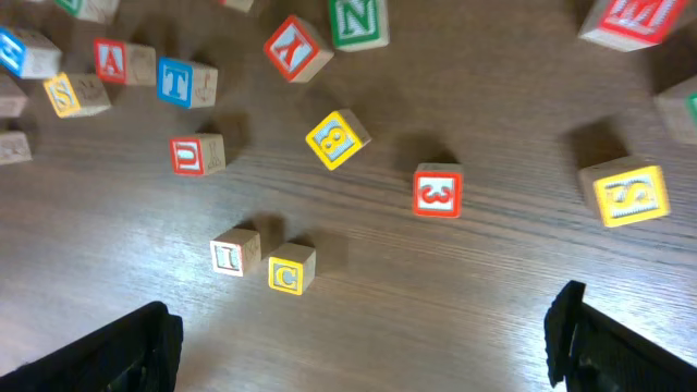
- in-plane offset from the gripper's centerline to the green-faced cube at pixel column 676, row 101 (centimetres): right 17.8, then up 3.9
- the yellow block at pixel column 59, row 88 forward distance from tips along the gripper's axis (centimetres): 23.6
- claw alignment to the yellow block at pixel column 59, row 88 (centimetres): left 24.6, then up 3.0
- approach-axis distance from the fingertips to the green-faced cube at pixel column 676, row 101 (centimetres): 12.2
